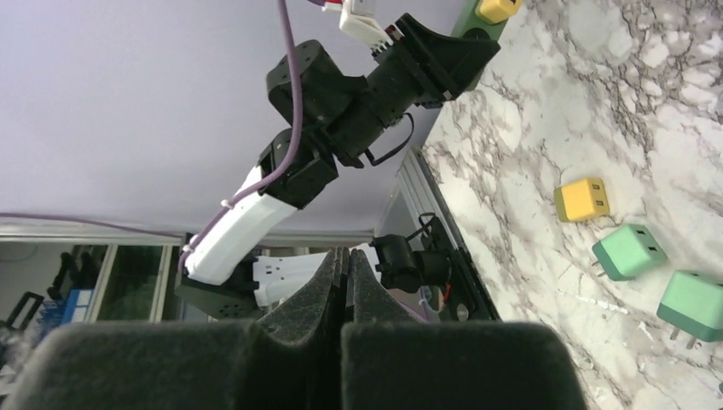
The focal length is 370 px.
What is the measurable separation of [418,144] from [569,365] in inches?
31.51

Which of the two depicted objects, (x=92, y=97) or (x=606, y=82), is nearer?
(x=606, y=82)

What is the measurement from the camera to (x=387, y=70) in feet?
1.265

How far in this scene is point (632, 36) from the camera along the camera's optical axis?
0.376 m

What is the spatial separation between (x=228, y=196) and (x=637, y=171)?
0.725 metres

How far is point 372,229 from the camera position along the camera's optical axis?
1.012 m

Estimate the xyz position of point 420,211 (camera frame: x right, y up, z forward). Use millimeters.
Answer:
(120, -9, 775)

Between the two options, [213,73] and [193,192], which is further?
[193,192]

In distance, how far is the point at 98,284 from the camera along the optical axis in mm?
1957

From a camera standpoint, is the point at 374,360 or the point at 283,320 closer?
the point at 374,360

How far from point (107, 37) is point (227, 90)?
18.1 centimetres

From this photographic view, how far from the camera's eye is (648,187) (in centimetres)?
35.6

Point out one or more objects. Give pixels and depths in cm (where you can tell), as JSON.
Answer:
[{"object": "yellow plug", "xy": [499, 8]}, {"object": "strip", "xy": [467, 19], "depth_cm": 40.4}]

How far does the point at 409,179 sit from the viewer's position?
2.705 ft

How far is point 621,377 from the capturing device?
372 mm

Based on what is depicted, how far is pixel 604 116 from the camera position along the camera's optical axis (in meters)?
0.402

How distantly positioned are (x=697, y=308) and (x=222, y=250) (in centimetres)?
48.1

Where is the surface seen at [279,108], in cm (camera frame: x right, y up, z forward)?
(-8.2, 9.6, 35.8)
